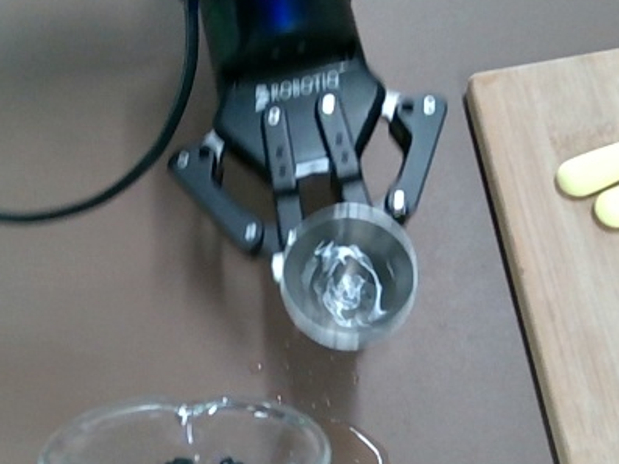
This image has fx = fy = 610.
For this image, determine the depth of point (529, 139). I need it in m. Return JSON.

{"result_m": 0.362}

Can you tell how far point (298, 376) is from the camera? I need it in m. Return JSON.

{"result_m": 0.343}

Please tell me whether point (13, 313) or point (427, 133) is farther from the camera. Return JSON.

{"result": "point (13, 313)"}

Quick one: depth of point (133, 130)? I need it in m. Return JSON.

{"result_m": 0.414}

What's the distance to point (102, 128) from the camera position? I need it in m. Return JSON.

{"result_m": 0.417}

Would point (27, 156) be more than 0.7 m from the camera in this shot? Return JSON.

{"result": false}

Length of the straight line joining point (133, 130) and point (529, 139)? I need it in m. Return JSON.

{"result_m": 0.255}

